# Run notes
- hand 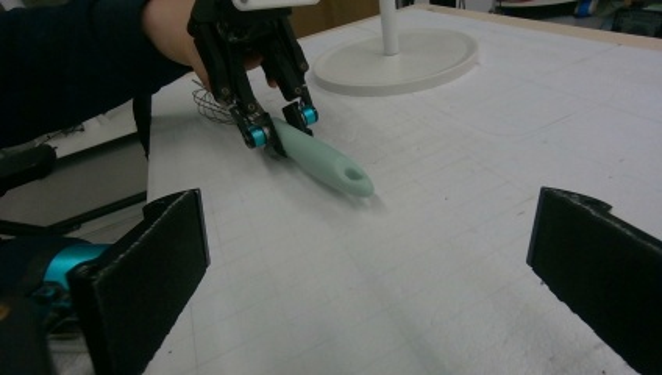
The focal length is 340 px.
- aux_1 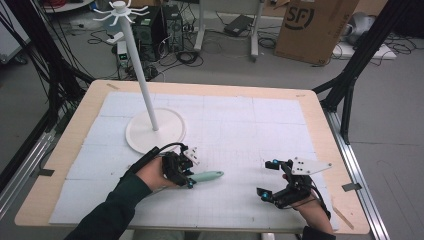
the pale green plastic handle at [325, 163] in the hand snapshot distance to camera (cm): 23.8
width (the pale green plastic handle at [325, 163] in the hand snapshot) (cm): 2.5
